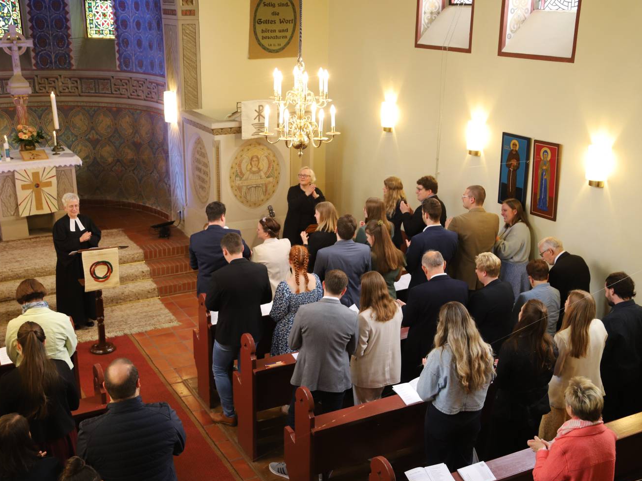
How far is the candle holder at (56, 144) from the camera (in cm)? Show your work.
Opposite edges: (52, 130), (59, 154)
Physical size ≈ 34.3 cm
Size in pixels = √((59 - 52)² + (154 - 130)²) = 25 px
Focal length ≈ 720 px
Distance from the camera = focal length · physical size / size in pixels = 720 · 34.3 / 25 = 987.8 cm
